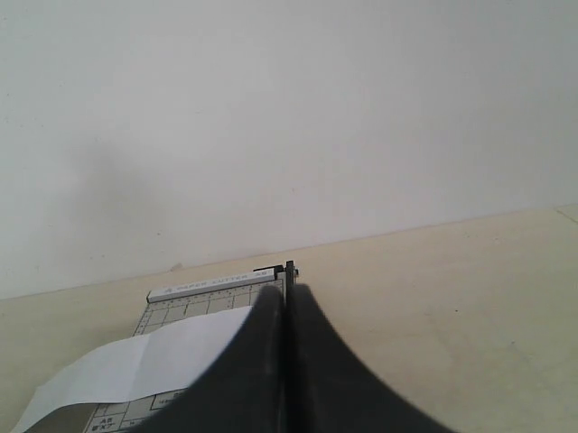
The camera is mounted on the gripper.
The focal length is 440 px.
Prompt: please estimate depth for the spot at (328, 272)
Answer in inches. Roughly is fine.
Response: 25 in

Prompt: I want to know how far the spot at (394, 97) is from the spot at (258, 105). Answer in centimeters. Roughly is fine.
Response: 19 cm

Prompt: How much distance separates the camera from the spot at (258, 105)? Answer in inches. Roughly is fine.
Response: 25 in

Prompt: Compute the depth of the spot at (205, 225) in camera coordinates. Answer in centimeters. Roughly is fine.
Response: 71 cm

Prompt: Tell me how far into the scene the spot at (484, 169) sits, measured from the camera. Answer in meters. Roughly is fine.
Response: 0.66 m

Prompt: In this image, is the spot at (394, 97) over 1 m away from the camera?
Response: No

